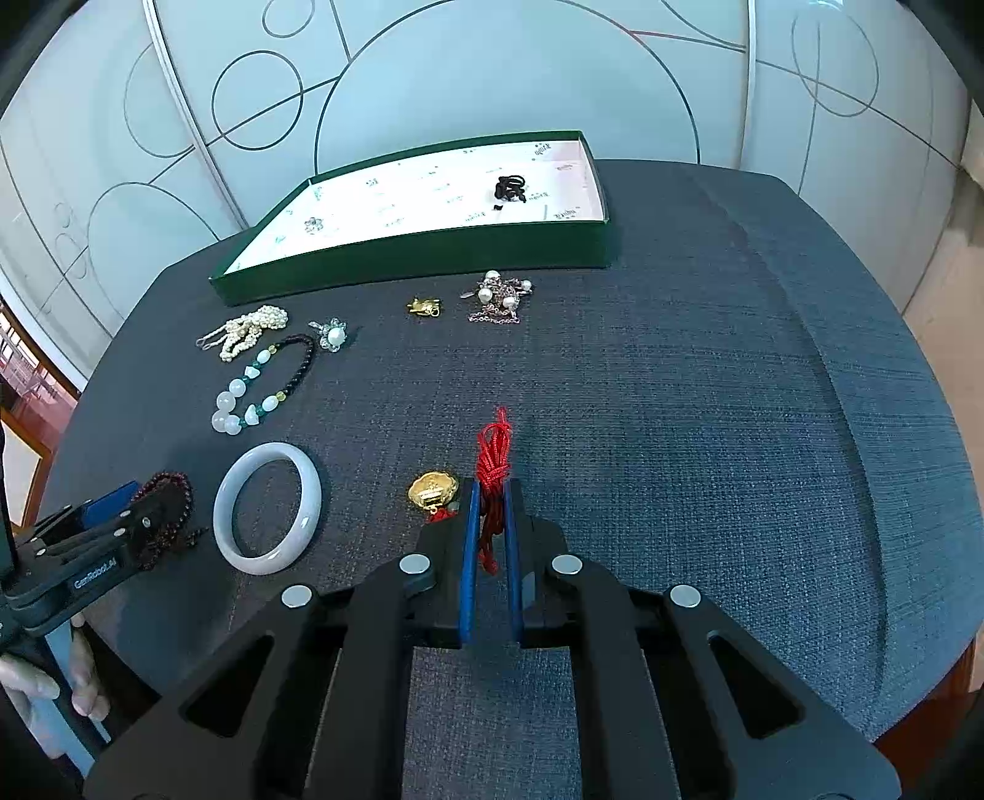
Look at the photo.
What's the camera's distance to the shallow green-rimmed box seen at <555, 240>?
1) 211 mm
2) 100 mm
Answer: 1)
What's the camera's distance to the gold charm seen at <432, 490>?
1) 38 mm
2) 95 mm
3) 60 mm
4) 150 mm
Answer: 4)
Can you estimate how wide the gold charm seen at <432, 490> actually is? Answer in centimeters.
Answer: 1.9 cm.
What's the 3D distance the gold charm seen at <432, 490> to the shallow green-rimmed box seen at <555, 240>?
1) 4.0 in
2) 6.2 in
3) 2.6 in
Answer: 2)
